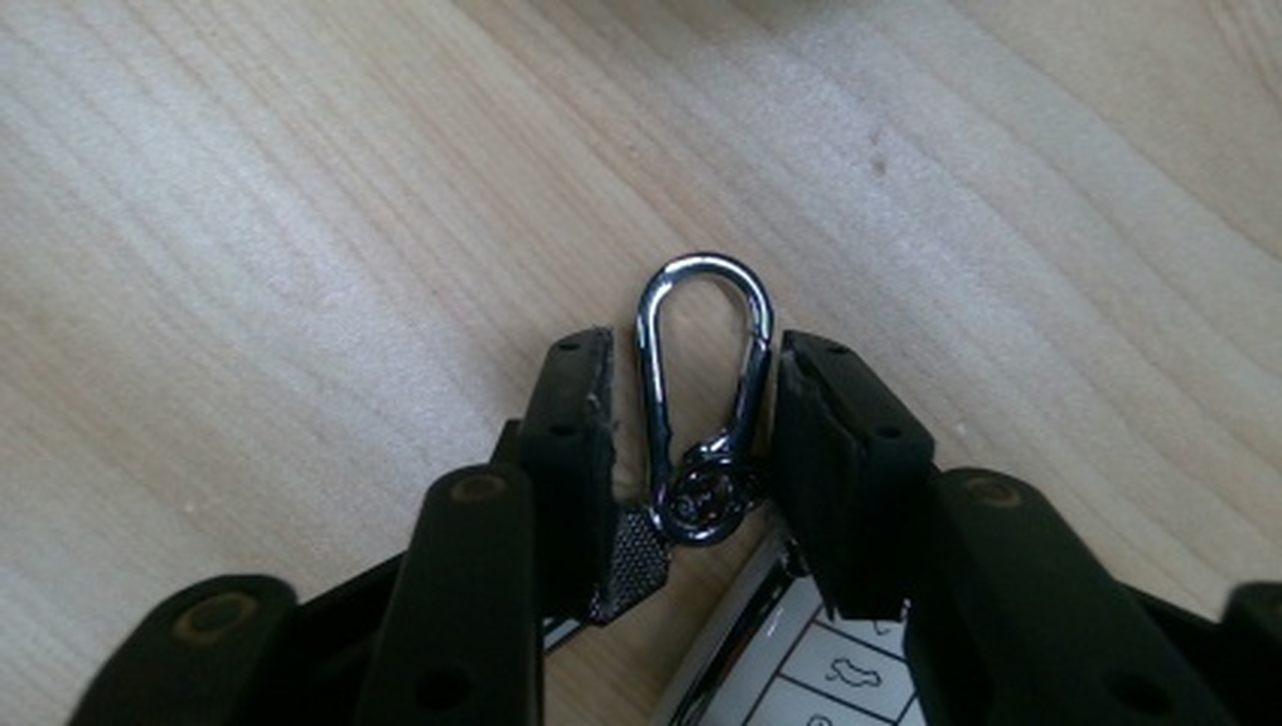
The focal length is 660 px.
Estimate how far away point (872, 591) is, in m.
0.076
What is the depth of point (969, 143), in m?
0.107
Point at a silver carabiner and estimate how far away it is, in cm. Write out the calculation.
Pixel: (706, 494)
Opposite edges: (706, 255), (706, 542)
Apparent span = 542 − 255 = 287 px
True span ≈ 4.4 cm
Depth = focal length × true span / apparent span = 660 × 4.4 / 287 = 10.1 cm
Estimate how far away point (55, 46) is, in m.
0.096
